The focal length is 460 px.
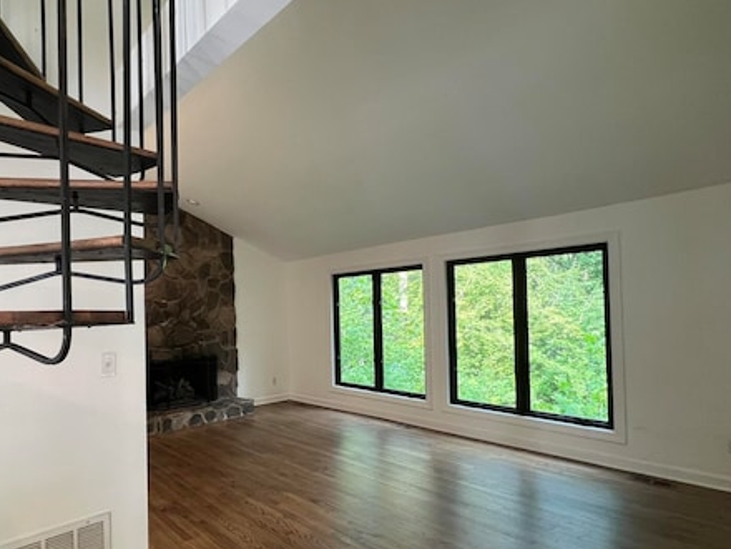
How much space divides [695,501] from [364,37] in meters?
3.84

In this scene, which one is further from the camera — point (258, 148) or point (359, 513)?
point (258, 148)

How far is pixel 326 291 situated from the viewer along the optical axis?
21.9ft

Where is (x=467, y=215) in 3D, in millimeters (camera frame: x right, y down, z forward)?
(971, -566, 4818)

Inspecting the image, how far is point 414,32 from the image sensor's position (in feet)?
9.53

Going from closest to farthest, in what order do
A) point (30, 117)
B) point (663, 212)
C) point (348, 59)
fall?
point (30, 117), point (348, 59), point (663, 212)

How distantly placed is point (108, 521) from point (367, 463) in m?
2.64

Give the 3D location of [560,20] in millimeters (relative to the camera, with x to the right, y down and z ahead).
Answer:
(1001, -1331, 2710)

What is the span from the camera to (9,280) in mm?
1570

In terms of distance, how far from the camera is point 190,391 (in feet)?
19.7

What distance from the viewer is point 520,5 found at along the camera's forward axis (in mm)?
2650

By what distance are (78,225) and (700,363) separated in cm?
427

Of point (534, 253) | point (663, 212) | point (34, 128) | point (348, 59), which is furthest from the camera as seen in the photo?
point (534, 253)

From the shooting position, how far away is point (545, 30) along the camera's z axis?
2772mm

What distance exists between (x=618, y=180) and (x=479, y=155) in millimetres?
1069

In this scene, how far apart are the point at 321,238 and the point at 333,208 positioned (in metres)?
0.92

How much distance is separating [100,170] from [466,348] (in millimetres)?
4328

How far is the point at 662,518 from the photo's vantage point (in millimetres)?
3128

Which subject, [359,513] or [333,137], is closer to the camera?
[359,513]

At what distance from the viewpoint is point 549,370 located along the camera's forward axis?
4563 millimetres

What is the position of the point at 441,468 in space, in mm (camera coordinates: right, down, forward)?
(623, 1691, 3972)

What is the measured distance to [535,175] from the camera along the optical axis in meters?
4.00

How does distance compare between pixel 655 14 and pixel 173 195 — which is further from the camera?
pixel 655 14
